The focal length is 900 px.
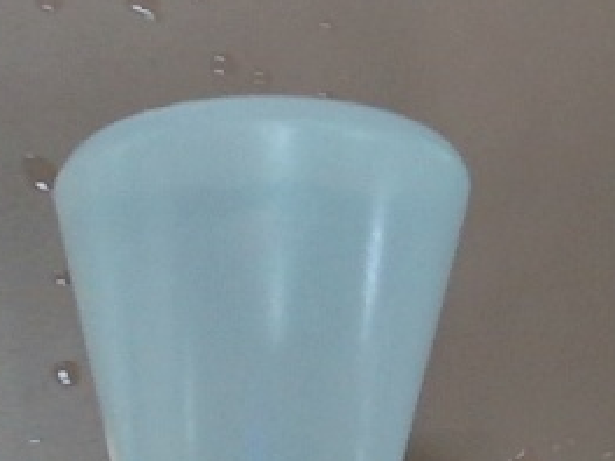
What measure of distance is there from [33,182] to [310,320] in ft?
0.924

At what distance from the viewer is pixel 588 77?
44.5cm

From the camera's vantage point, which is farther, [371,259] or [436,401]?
[436,401]

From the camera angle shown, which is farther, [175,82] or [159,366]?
[175,82]

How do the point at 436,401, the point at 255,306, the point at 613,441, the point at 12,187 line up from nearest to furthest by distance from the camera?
the point at 255,306 < the point at 12,187 < the point at 436,401 < the point at 613,441

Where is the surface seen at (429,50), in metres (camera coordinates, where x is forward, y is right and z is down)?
(0.413, 0.057, -0.084)

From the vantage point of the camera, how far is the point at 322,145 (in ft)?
0.422

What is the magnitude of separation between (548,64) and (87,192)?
13.38 inches

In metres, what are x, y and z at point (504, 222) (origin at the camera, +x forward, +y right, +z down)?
(0.461, 0.101, -0.004)

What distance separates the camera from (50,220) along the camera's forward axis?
39.0 centimetres

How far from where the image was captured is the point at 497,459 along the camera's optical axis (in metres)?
0.520

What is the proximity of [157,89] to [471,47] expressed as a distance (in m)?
0.148

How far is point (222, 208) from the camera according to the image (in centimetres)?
12.8

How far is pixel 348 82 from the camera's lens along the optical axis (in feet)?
1.333

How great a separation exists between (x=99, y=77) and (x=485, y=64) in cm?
17.9

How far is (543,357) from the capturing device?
0.503m

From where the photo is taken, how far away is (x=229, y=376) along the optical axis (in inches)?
4.95
